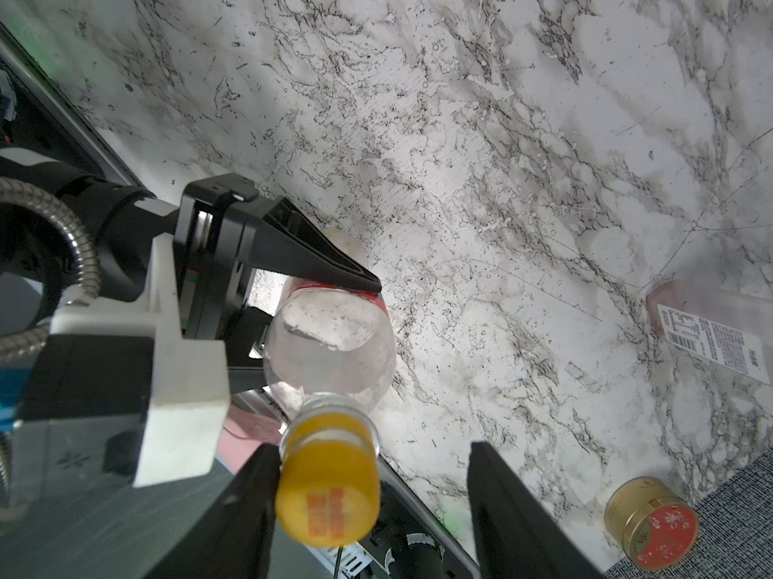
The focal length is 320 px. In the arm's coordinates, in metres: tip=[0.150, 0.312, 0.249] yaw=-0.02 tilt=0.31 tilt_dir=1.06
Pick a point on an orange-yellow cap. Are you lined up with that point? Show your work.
Orange-yellow cap: at (328, 496)
Where the gripper would land: (381, 465)
Gap right in the image ~ -0.015 m
Gap up in the image ~ 0.000 m
Image right, in the arm's axes = (cos(yaw), sin(yaw)) = (cos(-0.02), sin(-0.02)) = (1.000, -0.020)
Image up, in the arm's axes = (-sin(yaw), cos(yaw)) = (0.020, 1.000)
Move = gap right * image right + gap up * image up = -0.015 * (1.000, -0.020) + 0.000 * (0.020, 1.000) = (-0.015, 0.000) m
Goal = tip + move = (0.150, 0.312) + (-0.015, 0.000) = (0.135, 0.312) m
Distance to move = sqrt((-0.015)**2 + 0.000**2) = 0.015 m
Lined up (within 0.02 m)? 0.015 < 0.02, so yes
